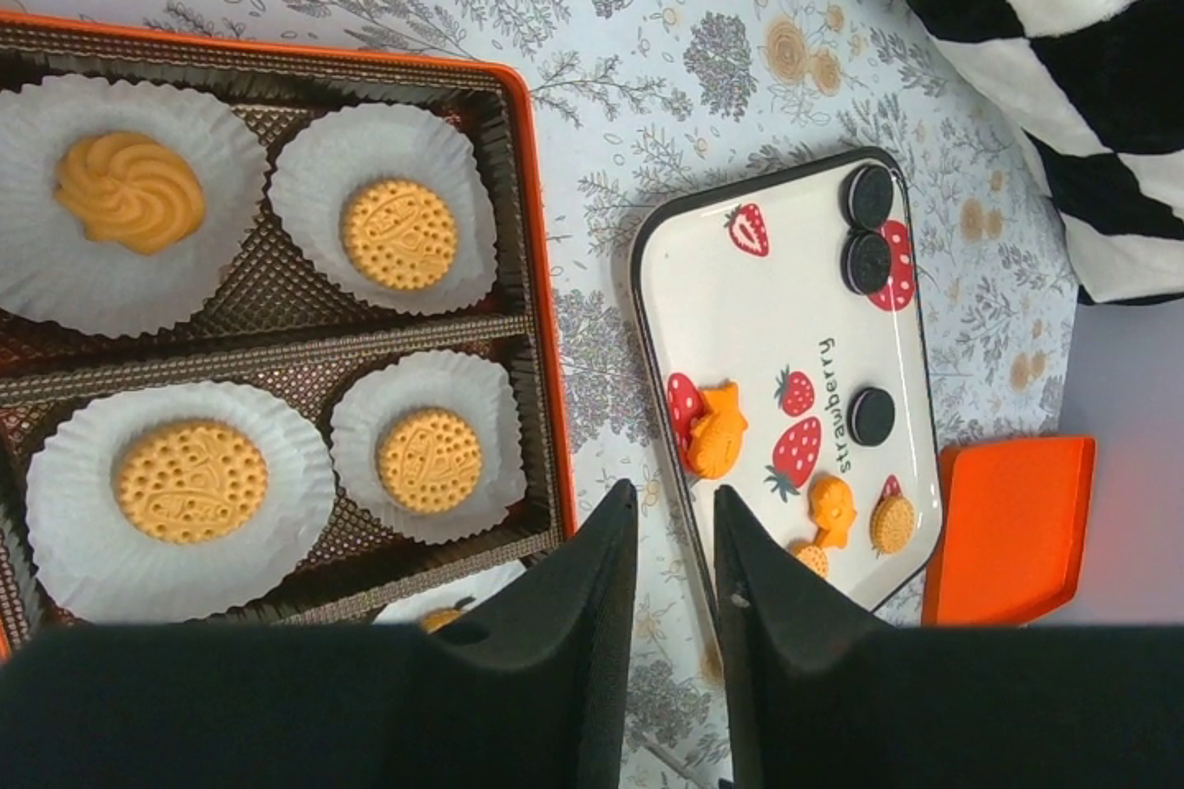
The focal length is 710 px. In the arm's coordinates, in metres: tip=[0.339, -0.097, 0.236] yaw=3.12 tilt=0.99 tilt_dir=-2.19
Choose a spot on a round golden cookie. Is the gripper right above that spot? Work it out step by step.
Round golden cookie: at (193, 469)
Where the gripper would land: (368, 403)
Offset right in the image ≈ -0.066 m
Offset up in the image ≈ -0.021 m
Image right, in the arm's axes = (cos(yaw), sin(yaw)) = (cos(3.12), sin(3.12)) = (-1.000, 0.022)
Image up, in the arm's axes = (-sin(yaw), cos(yaw)) = (-0.022, -1.000)
Move = offset right × image right + offset up × image up = -0.066 × (-1.000, 0.022) + (-0.021) × (-0.022, -1.000) = (0.066, 0.020) m
Target = tip + move = (0.339, -0.097) + (0.066, 0.020) = (0.405, -0.077) m
Length of the move = √(0.066² + 0.020²) = 0.069 m
Lined up (within 0.02 m)? 0.069 ≥ 0.02, so no
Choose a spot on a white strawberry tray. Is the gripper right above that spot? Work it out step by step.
White strawberry tray: at (753, 319)
Where the gripper would land: (368, 403)
Offset right in the image ≈ 0.247 m
Offset up in the image ≈ 0.038 m
Image right, in the arm's axes = (cos(yaw), sin(yaw)) = (cos(3.12), sin(3.12)) = (-1.000, 0.022)
Image up, in the arm's axes = (-sin(yaw), cos(yaw)) = (-0.022, -1.000)
Move = offset right × image right + offset up × image up = 0.247 × (-1.000, 0.022) + 0.038 × (-0.022, -1.000) = (-0.248, -0.033) m
Target = tip + move = (0.339, -0.097) + (-0.248, -0.033) = (0.091, -0.130) m
Length of the move = √((-0.248)² + (-0.033)²) = 0.250 m
Lined up (within 0.02 m)? 0.250 ≥ 0.02, so no
